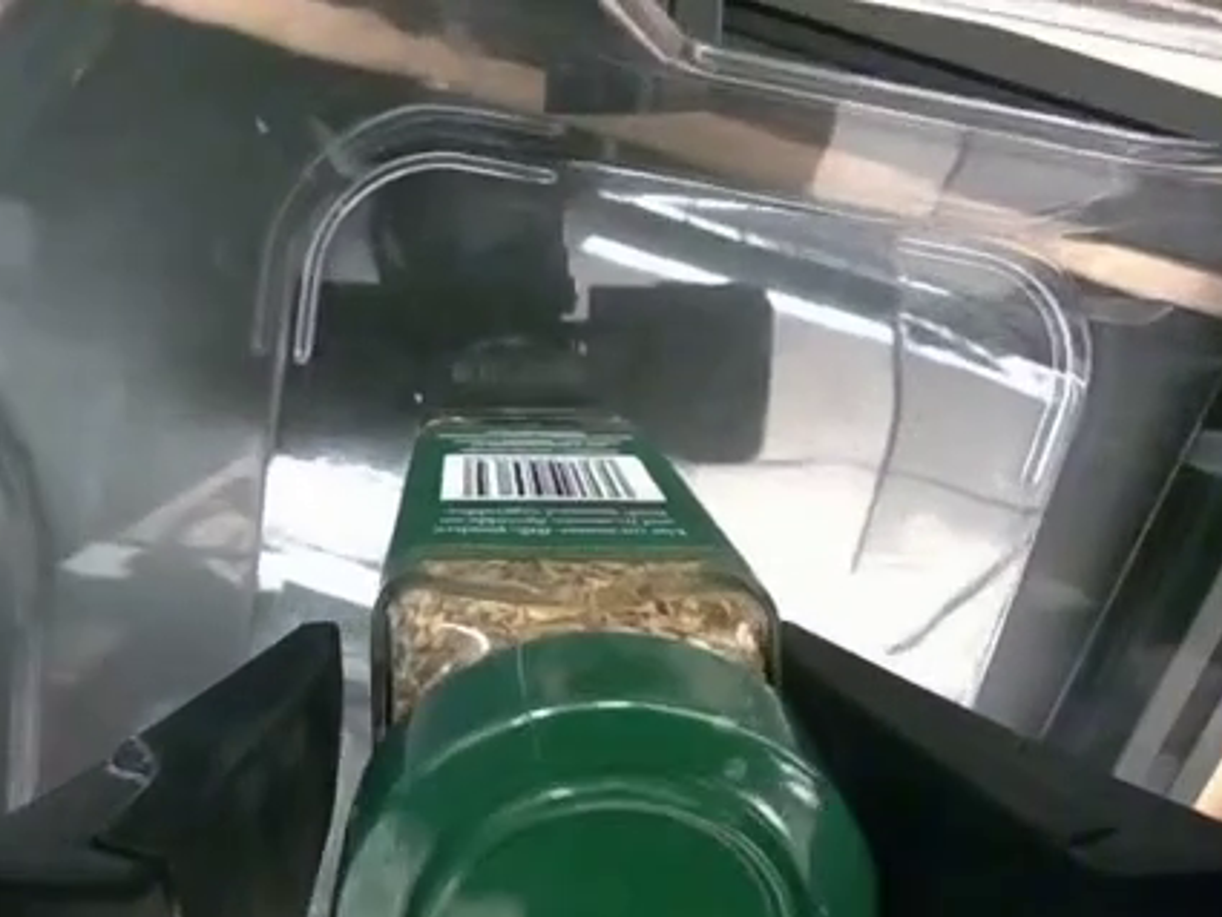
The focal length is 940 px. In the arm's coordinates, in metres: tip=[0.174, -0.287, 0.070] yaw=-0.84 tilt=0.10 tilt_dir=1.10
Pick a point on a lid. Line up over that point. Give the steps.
Lid: at (611, 863)
Spot straight below the gripper: (569, 669)
Offset right in the image: about 0.001 m
Offset up in the image: about 0.000 m
Image right, in the arm's axes = (cos(yaw), sin(yaw)) = (cos(-0.84), sin(-0.84)) = (0.667, -0.745)
Image up, in the arm's axes = (-sin(yaw), cos(yaw)) = (0.745, 0.667)
Move = offset right * image right + offset up * image up = 0.001 * (0.667, -0.745) + 0.000 * (0.745, 0.667) = (0.001, -0.001) m
Goal = tip + move = (0.174, -0.287) + (0.001, -0.001) = (0.175, -0.288) m
Distance to move = sqrt(0.001^2 + (-0.001)^2) = 0.001 m
Already lined up (within 0.02 m)? 0.001 < 0.02, so yes
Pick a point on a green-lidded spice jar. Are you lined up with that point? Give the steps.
Green-lidded spice jar: at (570, 691)
Spot straight below the gripper: (569, 669)
Offset right in the image: about -0.002 m
Offset up in the image: about 0.011 m (measured parallel to the ground, though from here the point appears below the landing spot)
Image right, in the arm's axes = (cos(yaw), sin(yaw)) = (cos(-0.84), sin(-0.84)) = (0.667, -0.745)
Image up, in the arm's axes = (-sin(yaw), cos(yaw)) = (0.745, 0.667)
Move = offset right * image right + offset up * image up = -0.002 * (0.667, -0.745) + 0.011 * (0.745, 0.667) = (0.007, 0.009) m
Goal = tip + move = (0.174, -0.287) + (0.007, 0.009) = (0.181, -0.278) m
Distance to move = sqrt(0.007^2 + 0.009^2) = 0.011 m
Lined up (within 0.02 m)? 0.011 < 0.02, so yes
